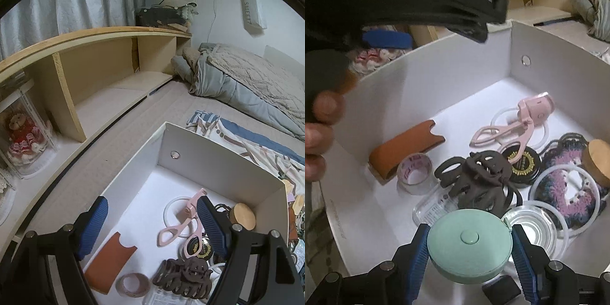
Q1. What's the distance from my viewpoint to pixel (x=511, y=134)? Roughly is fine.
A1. 0.24 m

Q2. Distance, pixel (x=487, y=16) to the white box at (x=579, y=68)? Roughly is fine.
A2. 0.19 m

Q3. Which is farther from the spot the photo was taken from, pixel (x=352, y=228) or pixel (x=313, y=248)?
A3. Pixel (x=313, y=248)

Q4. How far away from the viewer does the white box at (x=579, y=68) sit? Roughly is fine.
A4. 0.20 m

